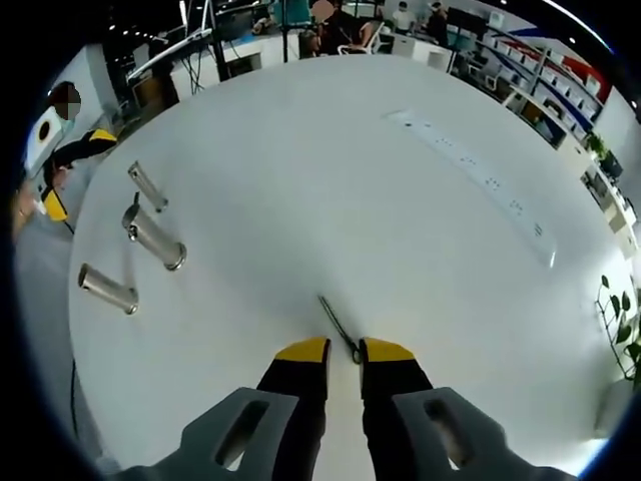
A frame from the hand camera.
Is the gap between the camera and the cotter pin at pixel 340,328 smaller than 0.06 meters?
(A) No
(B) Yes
A
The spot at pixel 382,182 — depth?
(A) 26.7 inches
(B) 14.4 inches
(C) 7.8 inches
C
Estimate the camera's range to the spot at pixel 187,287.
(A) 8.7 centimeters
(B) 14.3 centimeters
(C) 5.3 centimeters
B
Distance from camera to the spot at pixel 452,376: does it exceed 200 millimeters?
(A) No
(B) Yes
A
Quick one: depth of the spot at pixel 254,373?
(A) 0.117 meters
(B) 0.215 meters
A
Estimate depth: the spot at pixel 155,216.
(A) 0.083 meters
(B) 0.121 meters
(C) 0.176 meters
C
